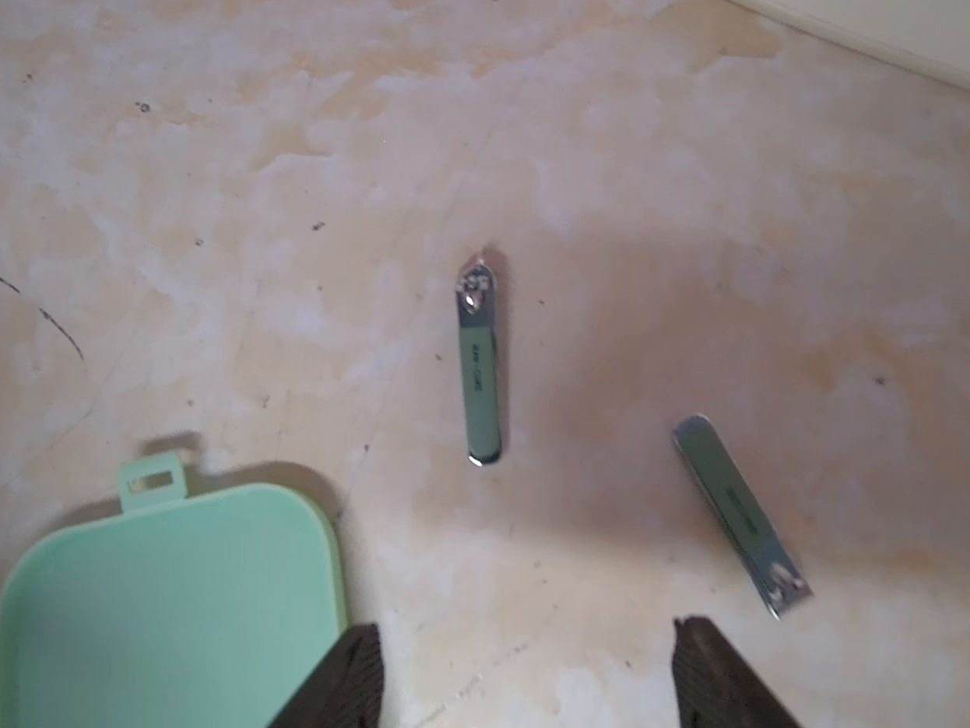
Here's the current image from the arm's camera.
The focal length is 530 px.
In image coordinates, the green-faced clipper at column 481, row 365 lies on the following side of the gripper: left.
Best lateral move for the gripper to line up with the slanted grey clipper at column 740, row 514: right.
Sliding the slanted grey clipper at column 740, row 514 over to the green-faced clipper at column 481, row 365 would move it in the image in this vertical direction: up.
